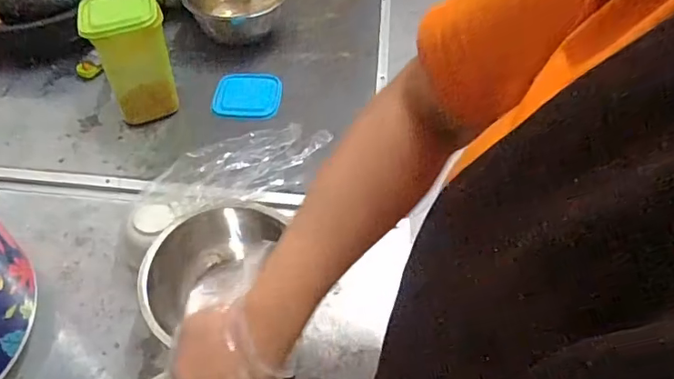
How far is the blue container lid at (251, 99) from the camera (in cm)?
77.4
